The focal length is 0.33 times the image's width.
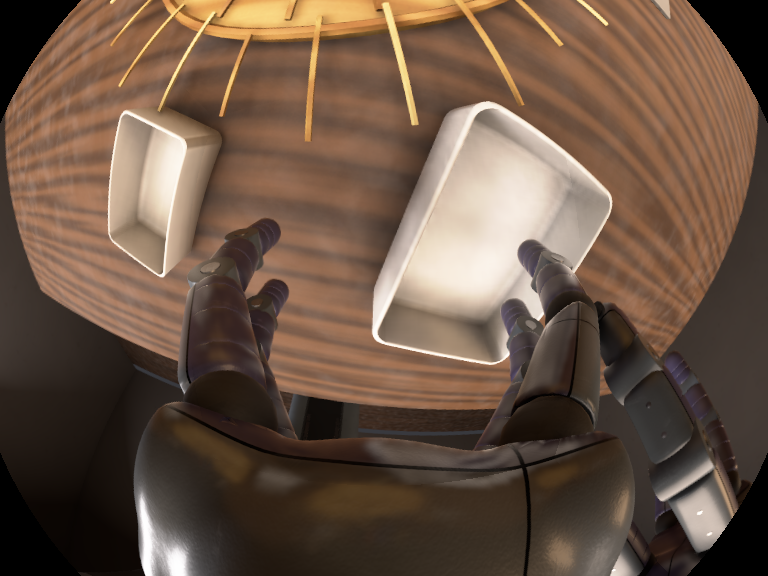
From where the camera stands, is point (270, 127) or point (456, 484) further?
point (270, 127)

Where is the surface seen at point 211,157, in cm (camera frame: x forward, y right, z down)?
(14.5, -13.4, -10.2)

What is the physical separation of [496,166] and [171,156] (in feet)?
0.91

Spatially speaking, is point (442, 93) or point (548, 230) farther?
point (548, 230)

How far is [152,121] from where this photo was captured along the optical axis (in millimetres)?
92

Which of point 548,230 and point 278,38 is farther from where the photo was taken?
point 548,230

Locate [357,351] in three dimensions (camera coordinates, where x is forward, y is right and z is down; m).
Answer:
(0.287, -0.031, 0.074)

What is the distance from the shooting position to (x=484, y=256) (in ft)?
0.69

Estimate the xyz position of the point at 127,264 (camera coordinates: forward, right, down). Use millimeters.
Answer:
(209, -341, -31)

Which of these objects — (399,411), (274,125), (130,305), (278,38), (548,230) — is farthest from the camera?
(399,411)

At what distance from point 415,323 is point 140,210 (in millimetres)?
313

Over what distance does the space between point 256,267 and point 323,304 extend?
5.28 inches

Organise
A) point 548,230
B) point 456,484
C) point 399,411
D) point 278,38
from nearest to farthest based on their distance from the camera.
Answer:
1. point 456,484
2. point 278,38
3. point 548,230
4. point 399,411

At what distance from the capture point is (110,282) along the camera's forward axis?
0.22 metres

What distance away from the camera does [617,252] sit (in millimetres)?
208

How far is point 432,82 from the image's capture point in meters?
0.13

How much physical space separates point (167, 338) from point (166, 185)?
256 millimetres

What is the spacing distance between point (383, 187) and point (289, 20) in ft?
0.49

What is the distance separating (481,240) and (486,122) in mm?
99

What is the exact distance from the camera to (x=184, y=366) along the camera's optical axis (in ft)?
0.14

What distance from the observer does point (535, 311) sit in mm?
186

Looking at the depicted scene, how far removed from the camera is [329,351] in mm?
288

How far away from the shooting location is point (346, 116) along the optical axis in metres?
0.15
